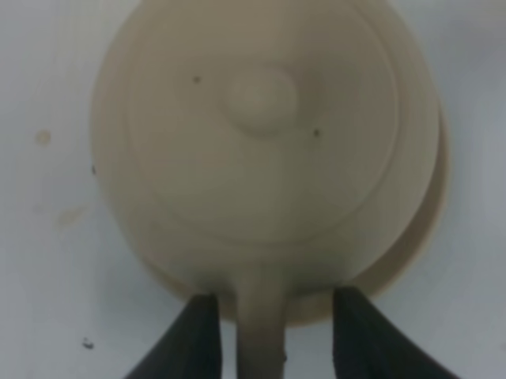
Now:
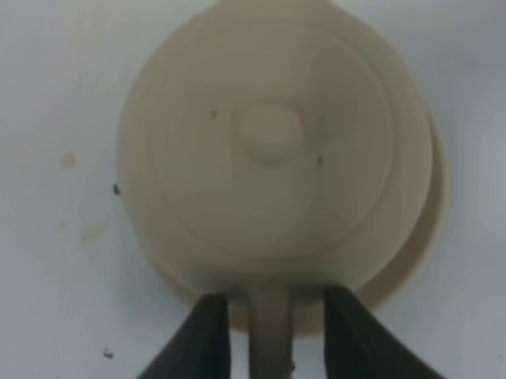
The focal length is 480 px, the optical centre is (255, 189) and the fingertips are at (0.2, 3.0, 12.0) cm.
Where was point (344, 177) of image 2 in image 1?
[343, 155]
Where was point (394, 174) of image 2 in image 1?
[398, 153]
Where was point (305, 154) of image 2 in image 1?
[301, 129]
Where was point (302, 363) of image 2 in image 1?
[293, 354]
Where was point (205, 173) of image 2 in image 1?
[189, 150]
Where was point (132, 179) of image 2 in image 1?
[108, 157]
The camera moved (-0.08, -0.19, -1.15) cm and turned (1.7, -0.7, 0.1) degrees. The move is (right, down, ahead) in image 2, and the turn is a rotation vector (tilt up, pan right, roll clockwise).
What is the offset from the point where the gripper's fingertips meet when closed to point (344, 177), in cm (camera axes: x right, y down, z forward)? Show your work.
Same point in image 1: (343, 155)
Lens distortion: small
Without the rotation = (343, 155) rotated by (-1.7, 0.7, -0.1) degrees = (349, 169)
Parallax in y = 169 − 177 = -8 px, too small to triangulate
Estimated depth ≈ 13.4 cm
Right of the camera = (x − centre x) × depth / focal length = (344 − 255) × 13.4 / 480 = 2.5 cm
Down from the camera = (y − centre y) × depth / focal length = (177 − 189) × 13.4 / 480 = -0.3 cm
From the fingertips = (right, down, depth) − fingertips = (2.5, -0.3, 13.4) − (0.2, 3.0, 12.0) = (2.3, -3.3, 1.4) cm
Between the fingers? no
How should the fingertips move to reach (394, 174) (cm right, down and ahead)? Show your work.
Same point in image 1: (398, 153)
Lens distortion: small
Without the rotation = (398, 153) rotated by (-1.7, 0.7, -0.1) degrees = (404, 167)
Parallax in x = 404 − 394 = 10 px
Pixels from centre = 404 − 255 = 149 px
Depth = (focal length × move right − pixels from centre × move ahead) / parallax = (480 × (-0.08) − 149 × (-1.15)) / 10 = (-38.4 − (-171.35)) / 10 = 132.95 / 10 = 13.3 cm
Right of the camera = (x − centre x) × depth / focal length = (394 − 255) × 13.3 / 480 = 3.9 cm
Down from the camera = (y − centre y) × depth / focal length = (174 − 189) × 13.3 / 480 = -0.4 cm
From the fingertips = (right, down, depth) − fingertips = (3.9, -0.4, 13.3) − (0.2, 3.0, 12.0) = (3.7, -3.4, 1.3) cm
Between the fingers? no
